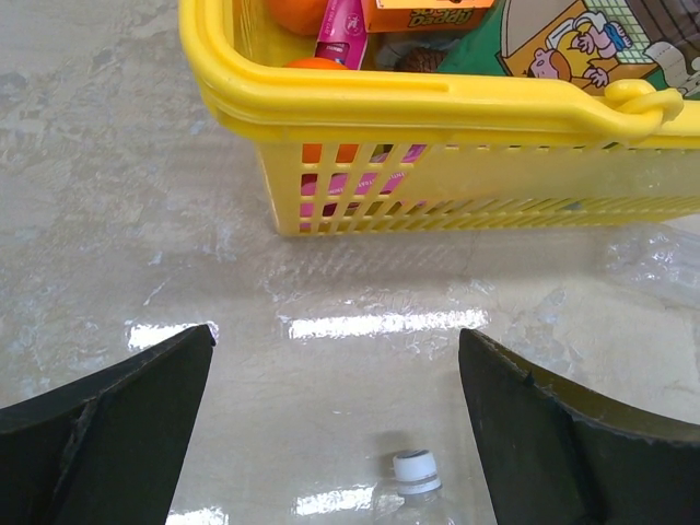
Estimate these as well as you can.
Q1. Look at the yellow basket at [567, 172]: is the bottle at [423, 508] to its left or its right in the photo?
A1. left

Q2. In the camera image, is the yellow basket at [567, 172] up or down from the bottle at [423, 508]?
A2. up

